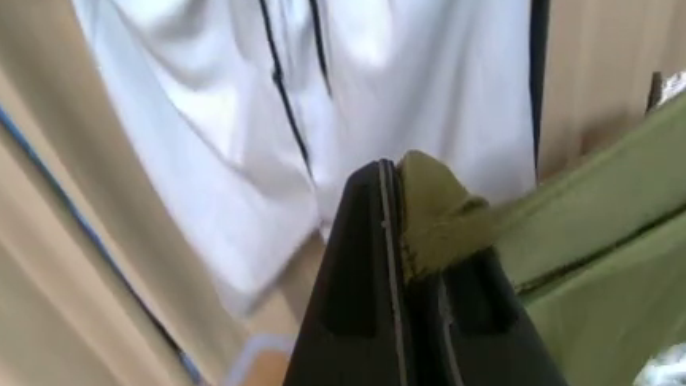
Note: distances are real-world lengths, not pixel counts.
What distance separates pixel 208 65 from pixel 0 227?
440 millimetres

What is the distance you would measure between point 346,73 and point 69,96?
425 millimetres

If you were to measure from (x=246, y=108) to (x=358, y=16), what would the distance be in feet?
0.589

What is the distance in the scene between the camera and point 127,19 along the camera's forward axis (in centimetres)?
48.6

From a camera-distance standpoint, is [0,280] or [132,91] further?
[0,280]

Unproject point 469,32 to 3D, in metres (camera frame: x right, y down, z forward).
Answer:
(0.089, -0.114, 0.368)

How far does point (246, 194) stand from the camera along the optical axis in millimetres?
622

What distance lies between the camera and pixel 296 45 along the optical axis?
422 mm

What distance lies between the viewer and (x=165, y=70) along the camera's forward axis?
53.8 cm

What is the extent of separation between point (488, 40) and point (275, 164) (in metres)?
0.241

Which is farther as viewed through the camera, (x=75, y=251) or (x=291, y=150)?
(x=75, y=251)

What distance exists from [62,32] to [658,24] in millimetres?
1096

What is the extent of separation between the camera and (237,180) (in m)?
0.611

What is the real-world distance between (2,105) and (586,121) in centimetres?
107.7

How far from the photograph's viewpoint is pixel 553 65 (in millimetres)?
994

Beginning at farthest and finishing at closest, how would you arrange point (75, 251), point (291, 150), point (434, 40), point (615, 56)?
point (615, 56) → point (75, 251) → point (291, 150) → point (434, 40)

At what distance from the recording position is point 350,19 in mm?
378

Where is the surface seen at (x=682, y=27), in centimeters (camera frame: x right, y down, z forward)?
(73.4, -35.8, 110.4)

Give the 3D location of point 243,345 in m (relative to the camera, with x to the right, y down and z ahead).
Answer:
(-0.208, 0.319, 1.089)

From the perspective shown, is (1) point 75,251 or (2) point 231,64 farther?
(1) point 75,251

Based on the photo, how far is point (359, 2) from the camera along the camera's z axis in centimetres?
36.6

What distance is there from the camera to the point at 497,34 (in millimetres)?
366

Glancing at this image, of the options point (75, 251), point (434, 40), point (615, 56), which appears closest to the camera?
point (434, 40)
